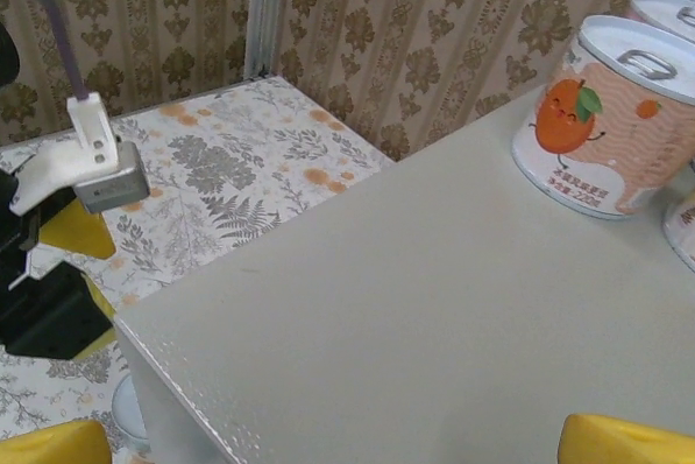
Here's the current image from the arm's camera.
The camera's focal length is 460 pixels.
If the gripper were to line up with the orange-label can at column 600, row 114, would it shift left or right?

right

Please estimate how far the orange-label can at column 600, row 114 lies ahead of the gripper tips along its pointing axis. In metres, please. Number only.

0.127

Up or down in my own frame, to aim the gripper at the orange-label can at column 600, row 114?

up

